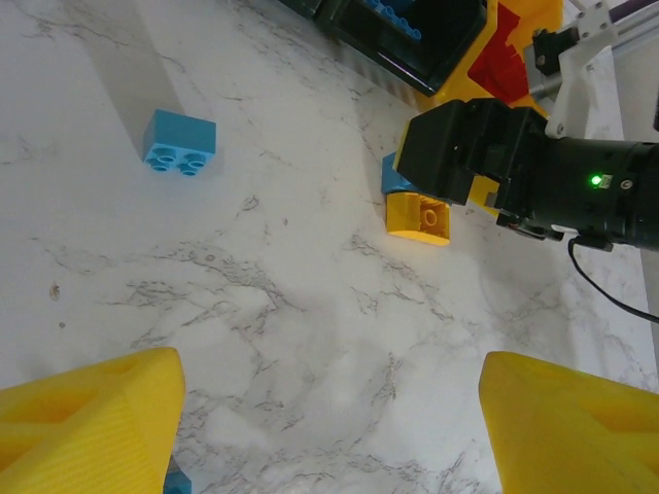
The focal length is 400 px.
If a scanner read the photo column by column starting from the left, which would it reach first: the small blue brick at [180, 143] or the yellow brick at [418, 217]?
the small blue brick
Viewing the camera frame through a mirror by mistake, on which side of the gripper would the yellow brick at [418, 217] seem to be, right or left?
left
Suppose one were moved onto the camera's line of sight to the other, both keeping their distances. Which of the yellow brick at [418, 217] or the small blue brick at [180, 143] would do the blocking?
the small blue brick
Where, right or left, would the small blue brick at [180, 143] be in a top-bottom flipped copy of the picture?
left
